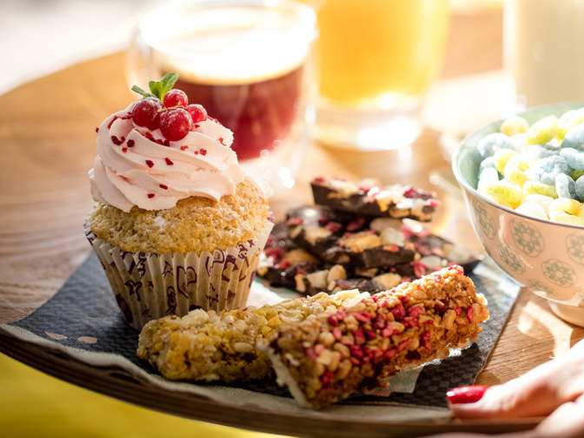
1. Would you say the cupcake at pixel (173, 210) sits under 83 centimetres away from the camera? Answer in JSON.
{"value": true}
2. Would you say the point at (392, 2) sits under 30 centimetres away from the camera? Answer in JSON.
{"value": false}
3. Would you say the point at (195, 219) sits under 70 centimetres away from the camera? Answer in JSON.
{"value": true}
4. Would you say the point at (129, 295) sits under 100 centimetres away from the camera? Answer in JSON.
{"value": true}
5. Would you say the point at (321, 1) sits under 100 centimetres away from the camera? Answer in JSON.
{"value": true}
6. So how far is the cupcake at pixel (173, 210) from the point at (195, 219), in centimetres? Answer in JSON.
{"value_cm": 0.9}
